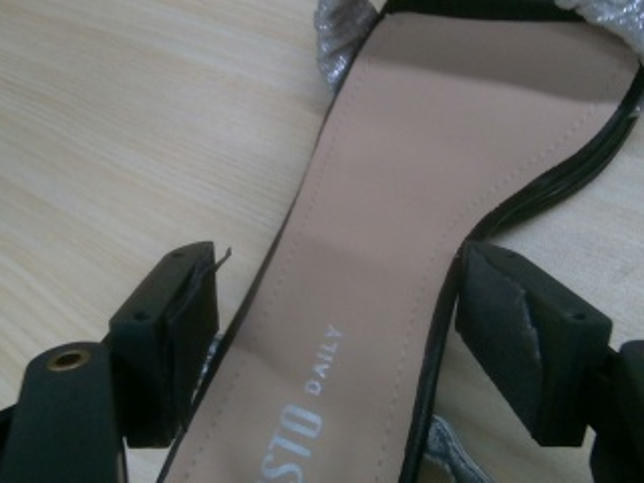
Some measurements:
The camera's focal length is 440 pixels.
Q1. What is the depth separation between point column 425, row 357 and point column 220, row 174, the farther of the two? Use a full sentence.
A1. In this image, point column 220, row 174 is behind point column 425, row 357 by roughly 5.6 centimetres.

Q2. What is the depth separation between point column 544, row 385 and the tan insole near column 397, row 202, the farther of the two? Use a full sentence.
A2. In this image, the tan insole near column 397, row 202 is behind point column 544, row 385 by roughly 5.4 centimetres.

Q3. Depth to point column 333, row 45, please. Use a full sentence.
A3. Looking through the camera, point column 333, row 45 is about 13.6 centimetres away.

